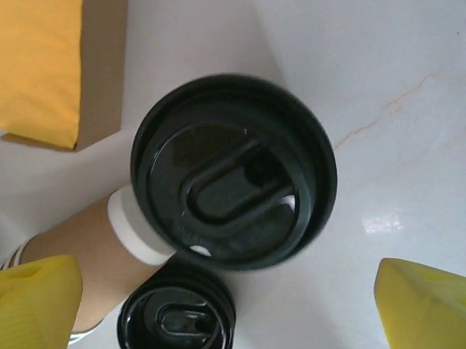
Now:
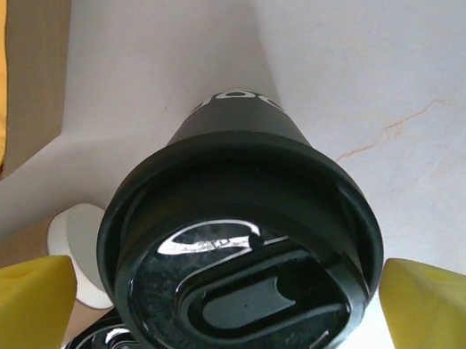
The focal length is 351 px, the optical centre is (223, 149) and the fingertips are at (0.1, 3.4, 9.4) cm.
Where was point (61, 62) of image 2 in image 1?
[120, 73]
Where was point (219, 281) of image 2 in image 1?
[208, 171]
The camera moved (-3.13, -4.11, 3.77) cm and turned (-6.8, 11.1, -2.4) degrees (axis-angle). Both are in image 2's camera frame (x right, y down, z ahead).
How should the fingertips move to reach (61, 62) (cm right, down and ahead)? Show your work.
Match in image 1: (120, 73)
Lens distortion: small
Without the rotation = (120, 73) rotated by (6.8, -11.1, 2.4) degrees = (40, 13)
Disparity in y = 13 − 62 = -49 px
Pixels from centre = 13 − 149 = -136 px
Depth = (focal length × move down − pixels from centre × move ahead) / disparity = (351 × (-4.11) − (-136) × 3.77) / (-49) = (-1442.61 − (-512.72)) / (-49) = -929.89 / (-49) = 19.0 cm
Right of the camera = (x − centre x) × depth / focal length = (61 − 223) × 19.0 / 351 = -8.8 cm
Down from the camera = (y − centre y) × depth / focal length = (62 − 149) × 19.0 / 351 = -4.7 cm
Offset = (right, down, depth) − fingertips = (-8.8, -4.7, 19.0) − (0.1, 3.4, 9.4) = (-8.9, -8.1, 9.6) cm
Between the fingers? no
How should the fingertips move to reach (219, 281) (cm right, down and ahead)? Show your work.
Match in image 1: (208, 171)
Lens distortion: small
Without the rotation = (208, 171) rotated by (6.8, -11.1, 2.4) degrees = (138, 127)
Disparity in y = 127 − 281 = -154 px
Pixels from centre = 127 − 149 = -22 px
Depth = (focal length × move down − pixels from centre × move ahead) / disparity = (351 × (-4.11) − (-22) × 3.77) / (-154) = (-1442.61 − (-82.94)) / (-154) = -1359.67 / (-154) = 8.8 cm
Right of the camera = (x − centre x) × depth / focal length = (219 − 223) × 8.8 / 351 = -0.1 cm
Down from the camera = (y − centre y) × depth / focal length = (281 − 149) × 8.8 / 351 = 3.3 cm
Offset = (right, down, depth) − fingertips = (-0.1, 3.3, 8.8) − (0.1, 3.4, 9.4) = (-0.2, -0.1, -0.6) cm
Between the fingers? yes
